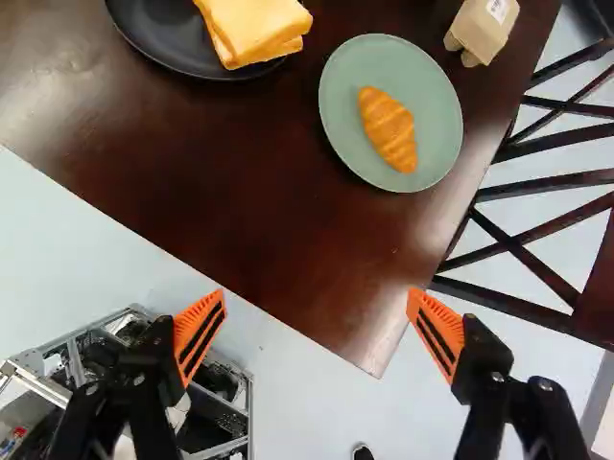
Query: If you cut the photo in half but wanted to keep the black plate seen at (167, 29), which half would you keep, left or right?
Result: left
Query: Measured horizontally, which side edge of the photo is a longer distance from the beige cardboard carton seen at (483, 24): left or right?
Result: left
